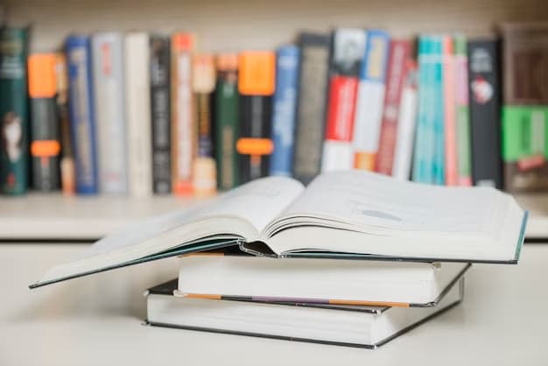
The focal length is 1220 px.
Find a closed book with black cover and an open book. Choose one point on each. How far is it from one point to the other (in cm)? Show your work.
Closed book with black cover: at (292, 319), depth ≈ 84.8 cm
Open book: at (325, 223), depth ≈ 83.7 cm
Gap in the image plane ≈ 7.0 cm
Depth gap = 84.8 − 83.7 = 1.1 cm
Total distance = √(gap in the image plane² + depth gap²) = √(7.0² + 1.1²) = 7.1 cm
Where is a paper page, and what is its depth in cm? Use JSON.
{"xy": [397, 204], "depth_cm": 91.5}
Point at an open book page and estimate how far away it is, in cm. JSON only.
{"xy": [190, 226], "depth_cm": 84.9}
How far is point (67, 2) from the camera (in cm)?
178.8
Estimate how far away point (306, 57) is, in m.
1.65
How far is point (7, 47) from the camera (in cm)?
168.2
